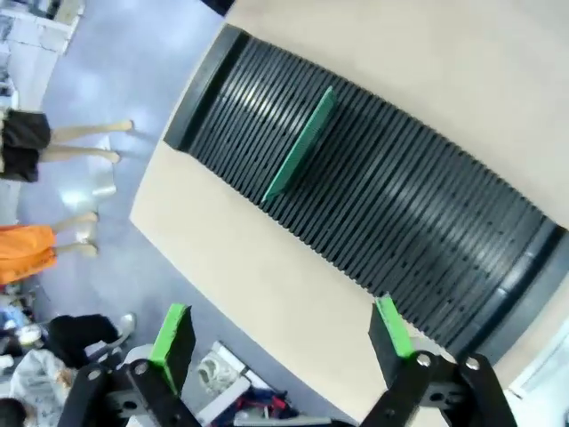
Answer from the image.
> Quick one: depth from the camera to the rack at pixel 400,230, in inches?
The depth is 12.4 in.
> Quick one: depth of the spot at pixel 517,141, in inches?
The depth is 10.8 in.
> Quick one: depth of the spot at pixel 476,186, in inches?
The depth is 11.0 in.
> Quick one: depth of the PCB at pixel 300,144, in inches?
The depth is 12.4 in.
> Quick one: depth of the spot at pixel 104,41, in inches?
The depth is 75.9 in.
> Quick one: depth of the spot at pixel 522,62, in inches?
The depth is 10.2 in.
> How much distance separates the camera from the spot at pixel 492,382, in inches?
3.0 in.
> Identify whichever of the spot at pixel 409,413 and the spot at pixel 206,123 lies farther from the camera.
The more distant is the spot at pixel 206,123.
